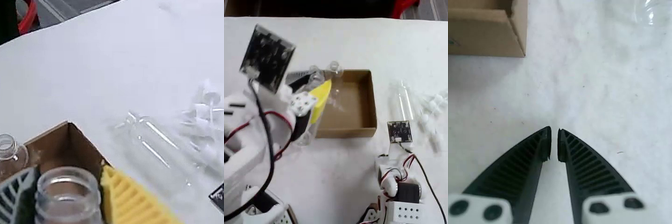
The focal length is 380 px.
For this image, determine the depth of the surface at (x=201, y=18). From the viewpoint of this photo, the surface at (x=201, y=18) is 0.657m away.
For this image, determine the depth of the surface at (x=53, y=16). From the viewpoint of this photo, the surface at (x=53, y=16) is 1.658m away.
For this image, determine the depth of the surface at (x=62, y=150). From the viewpoint of this photo, the surface at (x=62, y=150) is 0.449m away.
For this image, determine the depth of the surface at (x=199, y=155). From the viewpoint of this photo, the surface at (x=199, y=155) is 0.487m away.
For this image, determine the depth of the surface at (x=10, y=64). From the viewpoint of this photo, the surface at (x=10, y=64) is 0.538m away.
